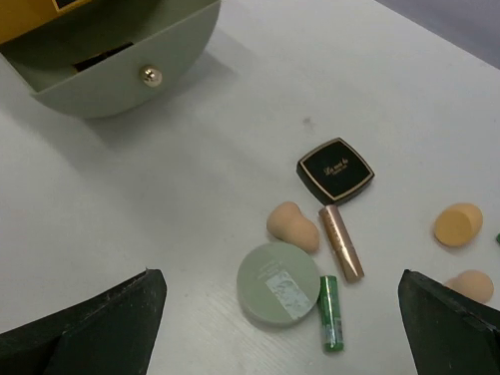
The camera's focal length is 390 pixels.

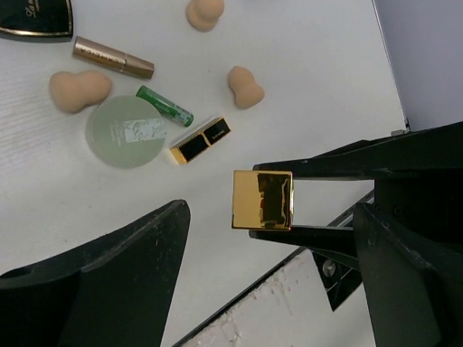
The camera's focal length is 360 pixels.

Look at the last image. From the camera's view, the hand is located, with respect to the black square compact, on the right.
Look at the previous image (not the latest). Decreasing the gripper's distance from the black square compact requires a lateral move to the right.
